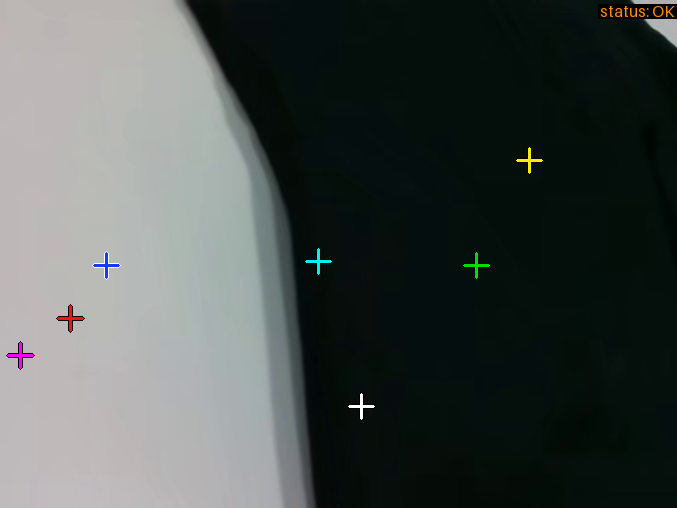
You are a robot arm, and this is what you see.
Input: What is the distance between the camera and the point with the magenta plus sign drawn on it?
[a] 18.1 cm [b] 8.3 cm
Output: [a] 18.1 cm
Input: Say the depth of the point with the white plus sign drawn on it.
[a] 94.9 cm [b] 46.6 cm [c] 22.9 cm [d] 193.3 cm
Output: [c] 22.9 cm
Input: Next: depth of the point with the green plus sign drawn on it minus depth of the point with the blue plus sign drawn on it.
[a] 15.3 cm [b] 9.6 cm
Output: [b] 9.6 cm
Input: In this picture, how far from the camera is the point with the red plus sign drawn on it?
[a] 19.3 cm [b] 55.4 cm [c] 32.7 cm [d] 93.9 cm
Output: [a] 19.3 cm
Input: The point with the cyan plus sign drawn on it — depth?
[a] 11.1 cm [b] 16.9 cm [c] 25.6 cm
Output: [c] 25.6 cm
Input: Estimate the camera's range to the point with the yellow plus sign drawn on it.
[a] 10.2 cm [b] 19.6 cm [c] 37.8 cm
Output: [c] 37.8 cm
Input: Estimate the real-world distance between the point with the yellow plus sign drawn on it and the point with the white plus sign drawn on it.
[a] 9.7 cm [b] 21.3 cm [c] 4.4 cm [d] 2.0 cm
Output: [b] 21.3 cm
